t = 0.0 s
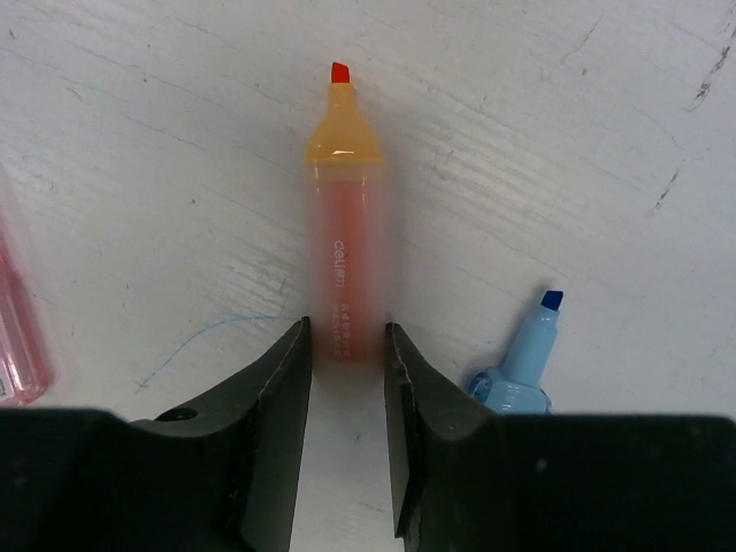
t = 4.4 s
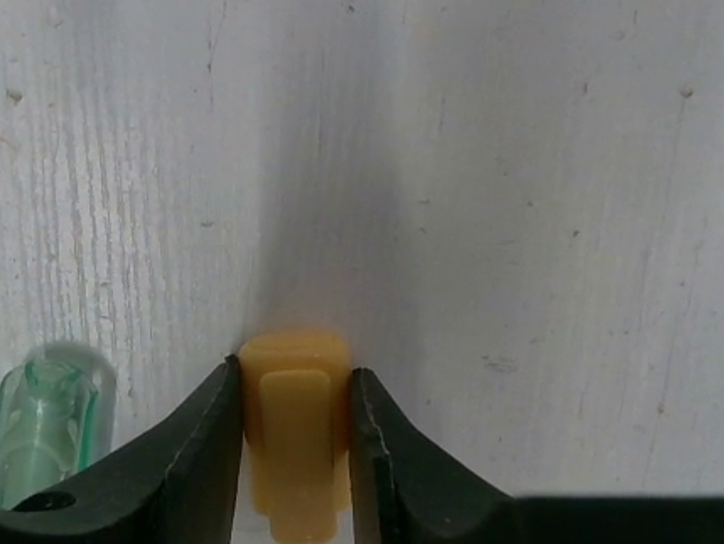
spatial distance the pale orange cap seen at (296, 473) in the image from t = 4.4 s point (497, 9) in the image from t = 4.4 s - 102mm
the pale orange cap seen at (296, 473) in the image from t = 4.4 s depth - 136mm
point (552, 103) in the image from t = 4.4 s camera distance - 140mm
